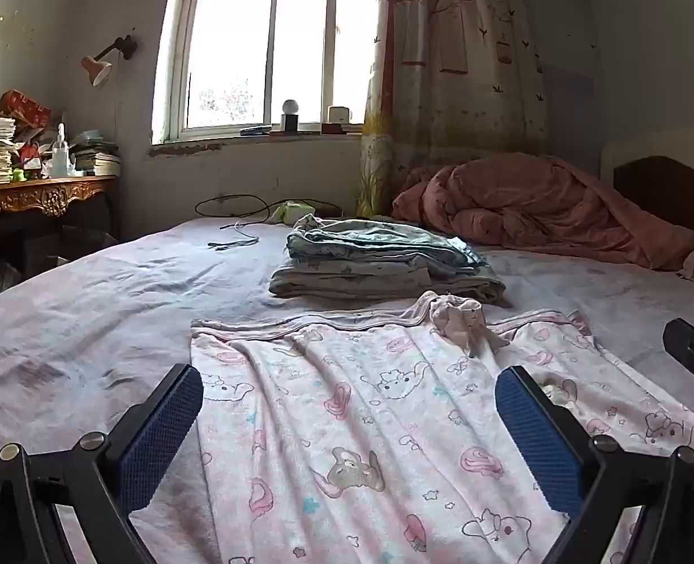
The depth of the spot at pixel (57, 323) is 31.8 cm.
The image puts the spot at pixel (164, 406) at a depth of 7.9 cm.
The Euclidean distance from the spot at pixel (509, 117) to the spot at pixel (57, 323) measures 158.3 cm.
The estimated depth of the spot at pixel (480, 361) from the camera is 29.8 cm.
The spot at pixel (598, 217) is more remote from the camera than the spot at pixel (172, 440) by 78.0 cm.
